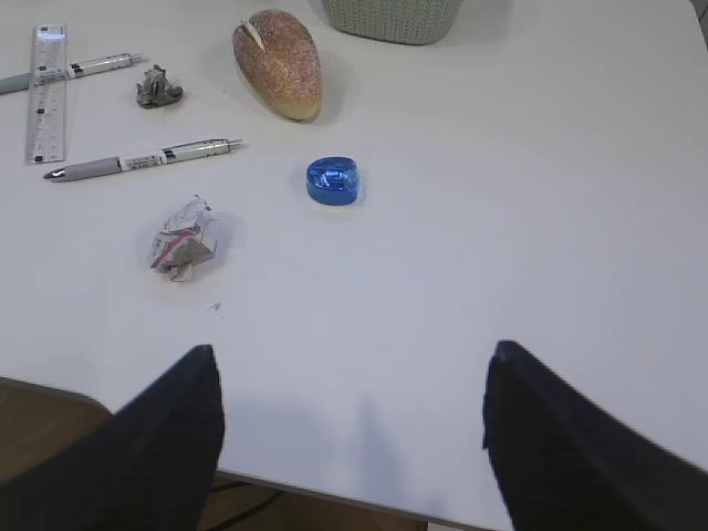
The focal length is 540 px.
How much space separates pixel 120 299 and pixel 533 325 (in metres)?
0.275

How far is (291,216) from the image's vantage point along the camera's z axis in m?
0.408

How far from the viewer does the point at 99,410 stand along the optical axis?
0.344 meters

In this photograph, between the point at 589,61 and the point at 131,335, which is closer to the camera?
the point at 131,335

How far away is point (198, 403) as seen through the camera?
102 mm

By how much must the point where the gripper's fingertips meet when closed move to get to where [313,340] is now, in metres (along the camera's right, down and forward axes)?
(-0.026, 0.037, 0.229)

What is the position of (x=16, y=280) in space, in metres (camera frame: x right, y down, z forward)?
(-0.228, 0.024, 0.367)

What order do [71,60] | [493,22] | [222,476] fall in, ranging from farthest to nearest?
[493,22] → [71,60] → [222,476]

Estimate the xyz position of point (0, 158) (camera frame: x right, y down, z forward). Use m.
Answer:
(-0.278, -0.067, 0.428)

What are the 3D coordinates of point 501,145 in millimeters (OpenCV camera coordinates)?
(123, -83, 459)

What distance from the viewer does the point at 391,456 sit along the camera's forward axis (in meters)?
0.311

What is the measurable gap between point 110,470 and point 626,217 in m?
0.425

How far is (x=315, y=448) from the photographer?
0.312 meters

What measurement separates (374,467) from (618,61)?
0.448 meters

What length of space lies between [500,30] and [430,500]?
17.74 inches

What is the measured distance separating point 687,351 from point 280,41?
1.221 ft

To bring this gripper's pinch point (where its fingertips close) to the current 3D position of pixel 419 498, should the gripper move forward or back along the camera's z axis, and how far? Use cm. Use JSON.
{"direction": "forward", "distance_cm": 17.8}

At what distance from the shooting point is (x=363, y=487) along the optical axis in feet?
0.988

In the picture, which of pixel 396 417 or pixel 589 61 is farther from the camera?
pixel 589 61

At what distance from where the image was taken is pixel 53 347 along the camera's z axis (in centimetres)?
34.0

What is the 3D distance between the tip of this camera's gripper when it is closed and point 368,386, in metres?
0.222

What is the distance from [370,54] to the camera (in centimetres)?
52.2

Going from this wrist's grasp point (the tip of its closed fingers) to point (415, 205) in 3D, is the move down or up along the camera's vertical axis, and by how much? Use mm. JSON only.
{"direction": "up", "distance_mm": 55}

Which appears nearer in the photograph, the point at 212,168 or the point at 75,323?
the point at 75,323

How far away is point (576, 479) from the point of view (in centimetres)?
7.7

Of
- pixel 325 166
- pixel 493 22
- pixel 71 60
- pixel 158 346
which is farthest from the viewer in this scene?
pixel 493 22

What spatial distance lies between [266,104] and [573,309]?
30.1 cm
